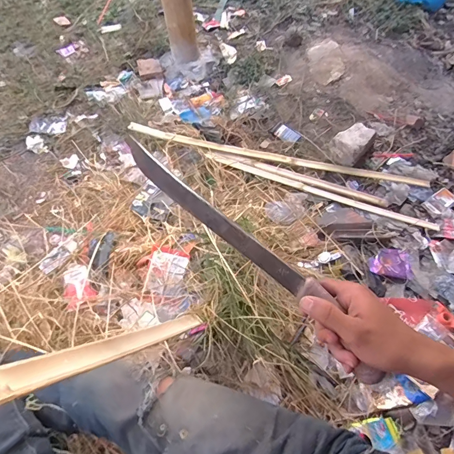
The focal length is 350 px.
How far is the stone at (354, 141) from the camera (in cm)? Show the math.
Edge pixels: (366, 126), (334, 162)
Real span: about 16.9 cm
Apparent span = sqrt((366 - 334)^2 + (162 - 126)^2) = 48 px
Distance = focal length * real span / apparent span = 350 * 16.9 / 48 = 123.2 cm
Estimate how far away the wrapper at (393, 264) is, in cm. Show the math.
Edge pixels: (368, 260), (411, 267)
Real span: about 12.5 cm
Apparent span = sqrt((411 - 368)^2 + (267 - 260)^2) = 44 px
Distance = focal length * real span / apparent span = 350 * 12.5 / 44 = 99.4 cm
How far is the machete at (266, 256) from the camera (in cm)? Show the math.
Edge pixels: (130, 136), (383, 377)
Real span: about 41.1 cm
Apparent span = sqrt((383 - 130)^2 + (377 - 136)^2) = 349 px
Distance = focal length * real span / apparent span = 350 * 41.1 / 349 = 41.2 cm
